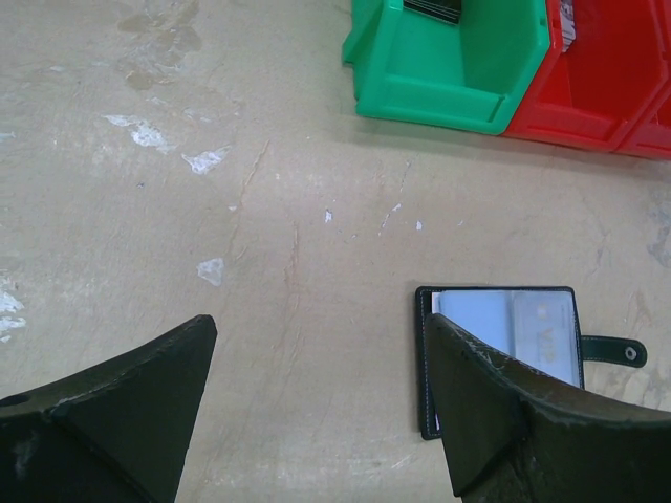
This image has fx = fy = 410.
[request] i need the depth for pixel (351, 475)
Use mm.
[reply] 262
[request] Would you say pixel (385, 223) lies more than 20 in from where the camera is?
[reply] no
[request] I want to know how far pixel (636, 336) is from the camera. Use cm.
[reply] 36.9
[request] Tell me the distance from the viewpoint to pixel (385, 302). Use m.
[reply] 0.288
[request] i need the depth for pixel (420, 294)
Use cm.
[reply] 28.6
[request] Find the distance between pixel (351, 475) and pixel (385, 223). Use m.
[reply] 0.171
